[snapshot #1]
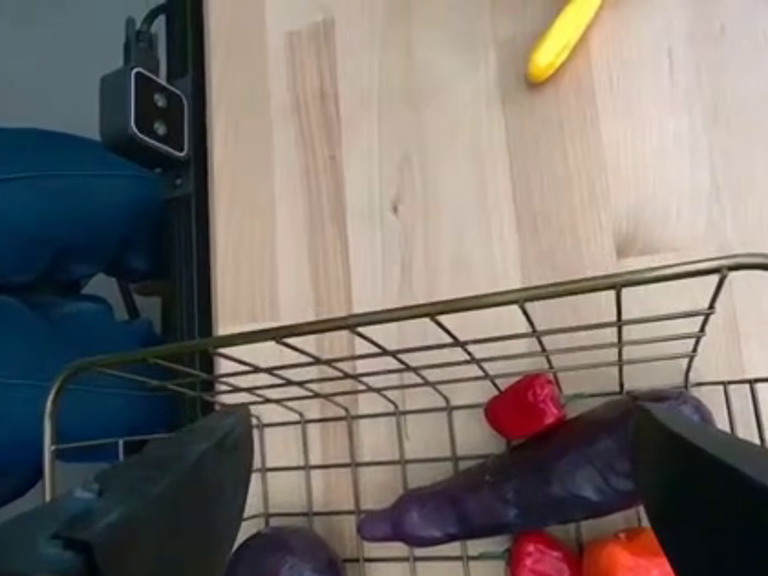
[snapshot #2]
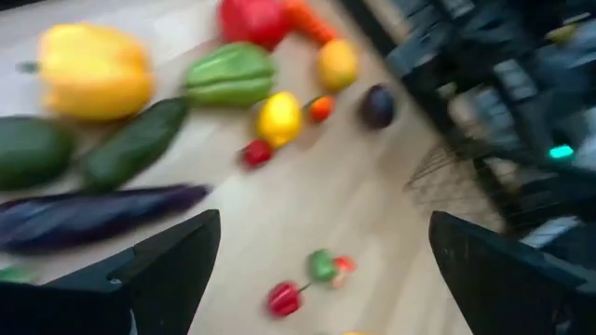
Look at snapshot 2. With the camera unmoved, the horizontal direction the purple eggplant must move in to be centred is right.
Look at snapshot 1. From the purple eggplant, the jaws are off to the left as seen in the photo.
